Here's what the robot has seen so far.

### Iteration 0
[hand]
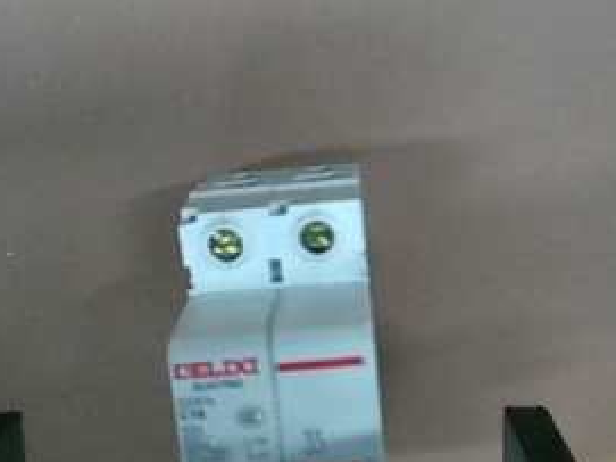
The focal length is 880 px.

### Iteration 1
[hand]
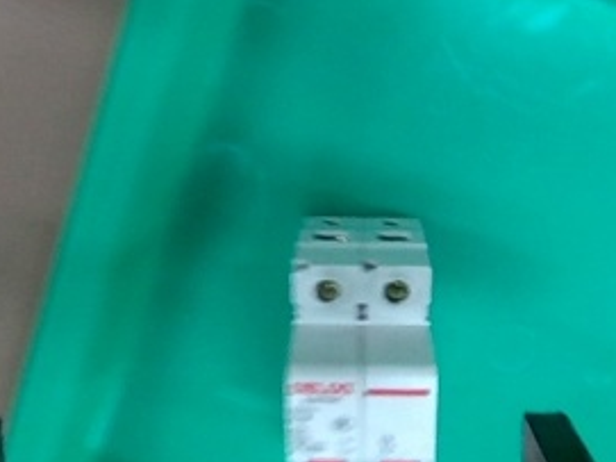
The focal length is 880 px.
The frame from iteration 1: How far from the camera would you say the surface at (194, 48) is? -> approx. 238 mm
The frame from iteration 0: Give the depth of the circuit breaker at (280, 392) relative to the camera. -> approx. 159 mm
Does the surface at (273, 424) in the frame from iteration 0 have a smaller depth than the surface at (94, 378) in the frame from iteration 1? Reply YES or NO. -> YES
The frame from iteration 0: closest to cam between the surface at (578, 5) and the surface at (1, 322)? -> the surface at (578, 5)
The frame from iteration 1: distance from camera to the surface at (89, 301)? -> approx. 254 mm
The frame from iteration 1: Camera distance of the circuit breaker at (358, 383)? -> approx. 215 mm
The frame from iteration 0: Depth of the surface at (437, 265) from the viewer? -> approx. 217 mm
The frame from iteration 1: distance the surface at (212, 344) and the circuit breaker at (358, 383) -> approx. 82 mm
